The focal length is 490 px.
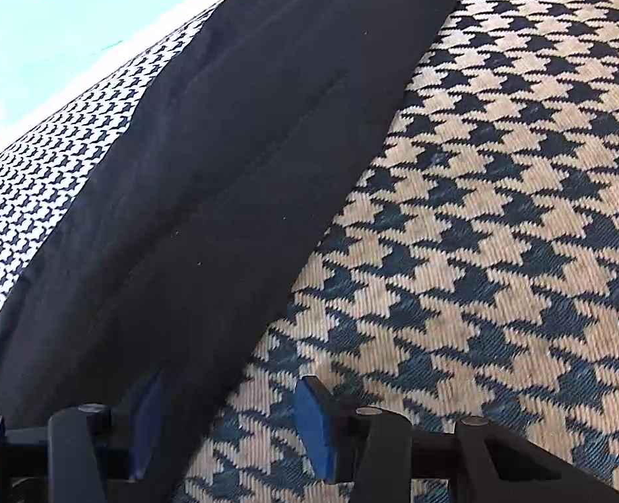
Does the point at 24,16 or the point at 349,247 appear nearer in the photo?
the point at 349,247

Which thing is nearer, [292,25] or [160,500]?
[160,500]

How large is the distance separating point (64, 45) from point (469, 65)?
0.494 metres

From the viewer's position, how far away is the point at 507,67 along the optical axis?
210mm

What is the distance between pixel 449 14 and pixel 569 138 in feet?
0.418

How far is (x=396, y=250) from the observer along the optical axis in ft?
0.609

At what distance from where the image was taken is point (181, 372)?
0.630 feet

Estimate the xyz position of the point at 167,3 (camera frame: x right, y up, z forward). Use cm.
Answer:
(-14.9, 28.1, 48.7)

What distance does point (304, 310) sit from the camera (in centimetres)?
18.9

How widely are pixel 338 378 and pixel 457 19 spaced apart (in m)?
0.210

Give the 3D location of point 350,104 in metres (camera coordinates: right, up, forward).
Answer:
(0.021, 0.071, 0.232)

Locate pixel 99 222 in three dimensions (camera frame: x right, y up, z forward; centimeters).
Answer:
(-13.4, 2.0, 29.6)

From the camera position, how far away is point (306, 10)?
0.911 ft

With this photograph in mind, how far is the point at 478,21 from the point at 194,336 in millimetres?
221

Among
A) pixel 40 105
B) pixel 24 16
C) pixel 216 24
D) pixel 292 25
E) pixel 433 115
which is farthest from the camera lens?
pixel 40 105

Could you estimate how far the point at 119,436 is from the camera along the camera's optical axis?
0.086 m

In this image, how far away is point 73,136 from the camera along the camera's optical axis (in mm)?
438

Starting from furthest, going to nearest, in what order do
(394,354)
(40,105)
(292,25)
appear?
(40,105) > (292,25) > (394,354)

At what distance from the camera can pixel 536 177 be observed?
17.1 cm

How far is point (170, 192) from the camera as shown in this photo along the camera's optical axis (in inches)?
10.34

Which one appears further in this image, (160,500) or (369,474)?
(160,500)

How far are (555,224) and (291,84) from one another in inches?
6.18

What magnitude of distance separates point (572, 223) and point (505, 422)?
71mm
